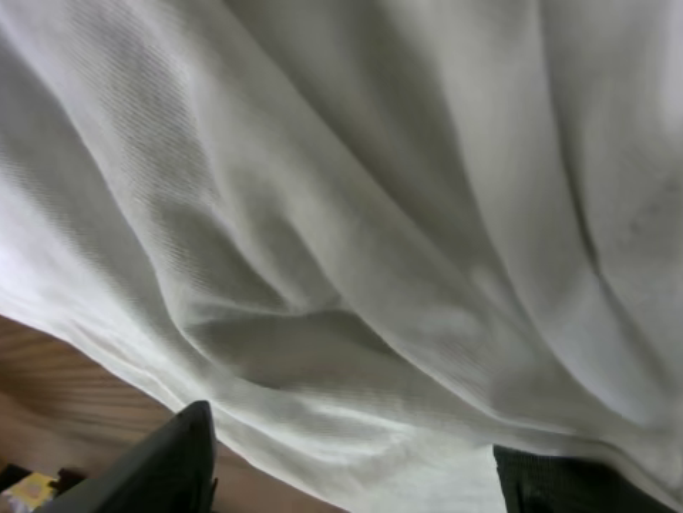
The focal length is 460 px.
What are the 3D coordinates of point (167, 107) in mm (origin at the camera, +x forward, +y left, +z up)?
(73, 27, 23)

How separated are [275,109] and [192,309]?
47mm

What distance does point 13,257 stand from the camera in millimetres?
143

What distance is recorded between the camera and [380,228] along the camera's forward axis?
0.070 meters

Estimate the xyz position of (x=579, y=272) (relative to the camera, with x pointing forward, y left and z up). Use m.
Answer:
(0.061, -0.032, -0.002)

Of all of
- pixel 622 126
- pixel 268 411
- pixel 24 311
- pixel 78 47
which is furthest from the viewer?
pixel 24 311

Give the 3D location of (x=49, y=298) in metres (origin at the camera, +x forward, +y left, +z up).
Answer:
(0.153, 0.094, -0.013)

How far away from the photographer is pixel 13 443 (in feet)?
1.881

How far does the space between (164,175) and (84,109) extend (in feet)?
0.058

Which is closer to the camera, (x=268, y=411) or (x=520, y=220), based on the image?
(x=520, y=220)

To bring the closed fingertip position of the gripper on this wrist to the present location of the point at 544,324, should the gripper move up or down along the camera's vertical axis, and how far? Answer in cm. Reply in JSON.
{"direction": "up", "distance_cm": 2.5}

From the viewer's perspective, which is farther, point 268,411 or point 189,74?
point 268,411

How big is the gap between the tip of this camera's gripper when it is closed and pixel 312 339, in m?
0.022

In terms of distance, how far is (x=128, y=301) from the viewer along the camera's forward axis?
117 mm

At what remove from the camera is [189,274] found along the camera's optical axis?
0.088 metres

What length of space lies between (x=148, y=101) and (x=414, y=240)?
0.153ft

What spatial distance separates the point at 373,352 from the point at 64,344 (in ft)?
0.546

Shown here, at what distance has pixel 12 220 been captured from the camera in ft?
0.417

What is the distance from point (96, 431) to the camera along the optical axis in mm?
299

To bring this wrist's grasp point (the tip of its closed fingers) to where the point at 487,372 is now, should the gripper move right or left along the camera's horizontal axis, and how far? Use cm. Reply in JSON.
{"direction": "right", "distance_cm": 1.9}

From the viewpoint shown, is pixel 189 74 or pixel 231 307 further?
pixel 231 307

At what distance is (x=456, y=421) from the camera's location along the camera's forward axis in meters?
0.081

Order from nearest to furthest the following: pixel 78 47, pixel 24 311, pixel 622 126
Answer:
1. pixel 622 126
2. pixel 78 47
3. pixel 24 311

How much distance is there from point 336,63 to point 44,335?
19.9cm

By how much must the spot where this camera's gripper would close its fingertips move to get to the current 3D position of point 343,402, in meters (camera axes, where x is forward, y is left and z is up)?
(-0.004, 0.005, 0.006)

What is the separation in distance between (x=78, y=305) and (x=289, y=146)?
0.112 meters

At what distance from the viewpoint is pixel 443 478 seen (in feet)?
0.359
